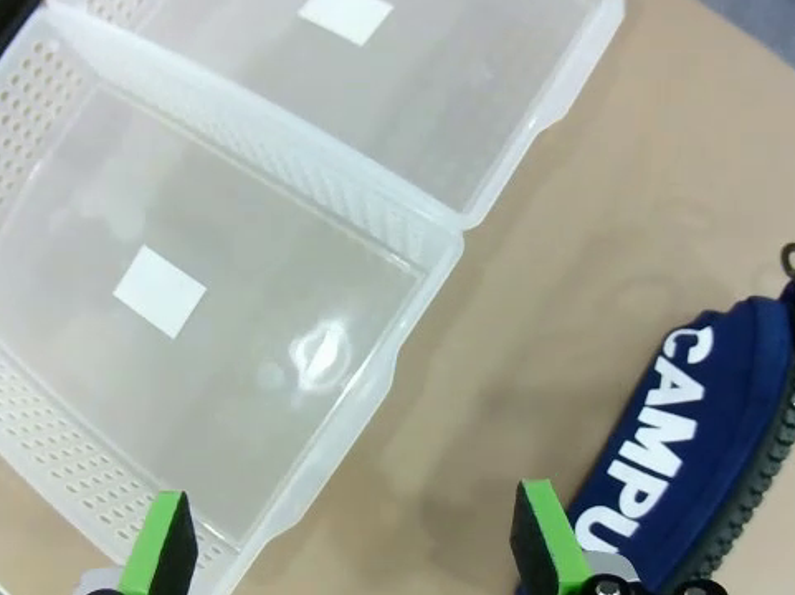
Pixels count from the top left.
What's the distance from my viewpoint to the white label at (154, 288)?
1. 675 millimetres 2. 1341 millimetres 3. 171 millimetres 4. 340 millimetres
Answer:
4.
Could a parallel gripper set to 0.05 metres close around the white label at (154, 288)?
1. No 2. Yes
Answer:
2.
